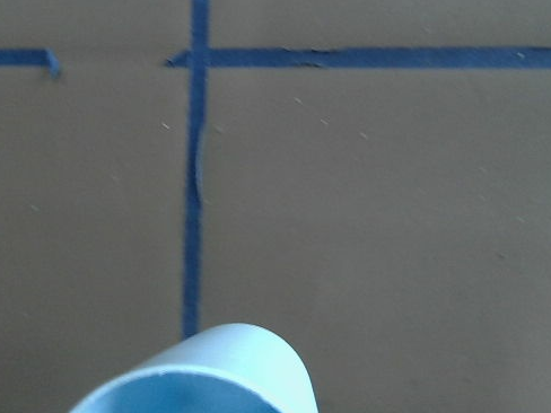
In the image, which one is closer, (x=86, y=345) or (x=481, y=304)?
(x=481, y=304)

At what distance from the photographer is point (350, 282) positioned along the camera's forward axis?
26.2 centimetres

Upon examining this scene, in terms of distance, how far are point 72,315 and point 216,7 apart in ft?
0.613

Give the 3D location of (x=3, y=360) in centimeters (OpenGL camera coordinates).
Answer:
(-15.8, -9.0, -30.8)

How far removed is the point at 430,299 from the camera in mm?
254

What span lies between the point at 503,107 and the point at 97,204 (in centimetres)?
21.5

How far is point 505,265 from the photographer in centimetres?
24.6

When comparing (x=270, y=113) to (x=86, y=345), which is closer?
(x=270, y=113)

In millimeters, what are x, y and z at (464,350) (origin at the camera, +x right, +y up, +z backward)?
(90, -69, -252)

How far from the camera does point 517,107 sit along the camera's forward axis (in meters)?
0.240

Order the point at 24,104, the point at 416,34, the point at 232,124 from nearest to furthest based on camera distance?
1. the point at 416,34
2. the point at 232,124
3. the point at 24,104

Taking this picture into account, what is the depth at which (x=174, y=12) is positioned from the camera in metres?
0.272

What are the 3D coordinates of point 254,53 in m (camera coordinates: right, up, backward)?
(-0.011, 0.079, -0.265)

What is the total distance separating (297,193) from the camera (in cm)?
26.5

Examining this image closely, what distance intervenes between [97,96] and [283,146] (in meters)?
0.108

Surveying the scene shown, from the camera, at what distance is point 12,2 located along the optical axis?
0.293 meters

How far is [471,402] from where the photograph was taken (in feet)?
0.830

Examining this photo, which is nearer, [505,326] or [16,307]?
[505,326]

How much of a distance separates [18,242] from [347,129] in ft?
0.647

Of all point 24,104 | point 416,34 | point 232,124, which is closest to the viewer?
point 416,34

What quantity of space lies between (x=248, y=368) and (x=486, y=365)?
141 mm

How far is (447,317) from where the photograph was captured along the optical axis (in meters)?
0.253

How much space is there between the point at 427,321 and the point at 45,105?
23.5 centimetres
